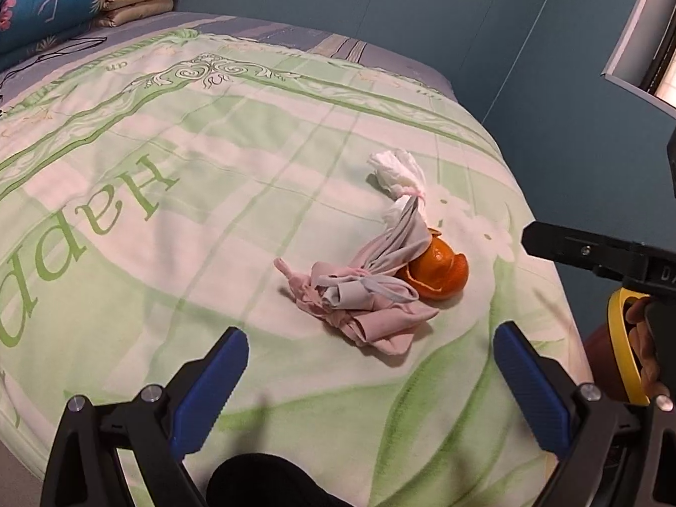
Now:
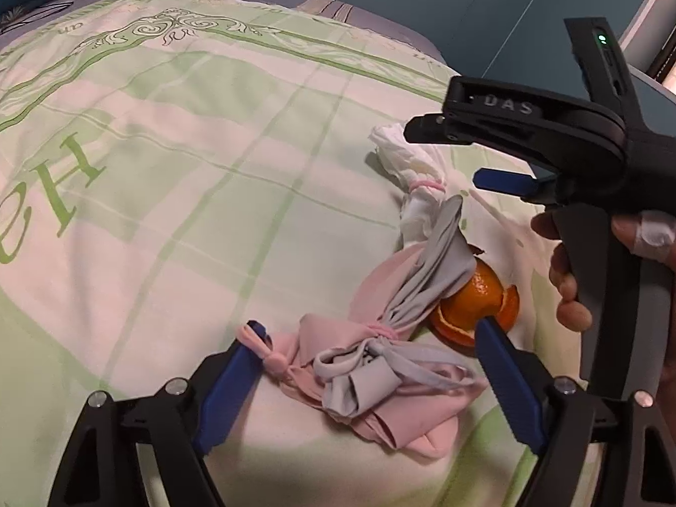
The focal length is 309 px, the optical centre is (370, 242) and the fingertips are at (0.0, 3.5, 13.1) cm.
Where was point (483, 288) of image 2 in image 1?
[440, 256]
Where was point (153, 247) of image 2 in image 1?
[220, 227]
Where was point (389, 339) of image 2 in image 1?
[367, 278]
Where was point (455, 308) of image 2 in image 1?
[419, 269]
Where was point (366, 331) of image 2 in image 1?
[353, 272]
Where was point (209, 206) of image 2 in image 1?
[255, 206]
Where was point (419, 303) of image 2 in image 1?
[388, 258]
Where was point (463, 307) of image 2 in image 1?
[425, 267]
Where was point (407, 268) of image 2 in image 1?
[382, 240]
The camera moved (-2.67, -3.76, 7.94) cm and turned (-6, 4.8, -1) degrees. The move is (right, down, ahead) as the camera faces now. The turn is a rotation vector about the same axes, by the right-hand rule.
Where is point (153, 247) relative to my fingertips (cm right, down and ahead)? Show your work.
In image 1: (220, 227)
Lens distortion: too large to triangulate
Estimated depth: about 12.1 cm
Right of the camera: about -10.4 cm
Down from the camera: about 0.3 cm
Offset = (right, down, depth) - fingertips = (-10.4, 0.3, 12.1) - (0.0, 3.5, 13.1) = (-10.4, -3.2, -1.0) cm
Would closing now pinch that exact spot? no
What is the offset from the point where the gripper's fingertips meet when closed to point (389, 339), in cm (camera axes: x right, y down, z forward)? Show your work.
In image 1: (367, 278)
Lens distortion: small
With the camera's turn undone = (367, 278) rotated by (6, -4.8, 1) degrees = (341, 245)
Disparity in y = 245 - 339 = -94 px
Pixels from centre = 245 - 242 = 3 px
Depth = (focal length * move down - pixels from centre * move ahead) / disparity = (309 * (-3.76) - 3 * 7.94) / (-94) = (-1161.84 - 23.82) / (-94) = -1185.66 / (-94) = 12.6 cm
Right of the camera = (x - centre x) * depth / focal length = (389 - 370) * 12.6 / 309 = 0.8 cm
Down from the camera = (y - centre y) * depth / focal length = (339 - 242) * 12.6 / 309 = 4.0 cm
Offset = (right, down, depth) - fingertips = (0.8, 4.0, 12.6) - (0.0, 3.5, 13.1) = (0.8, 0.5, -0.5) cm
Would closing now pinch that exact spot? yes
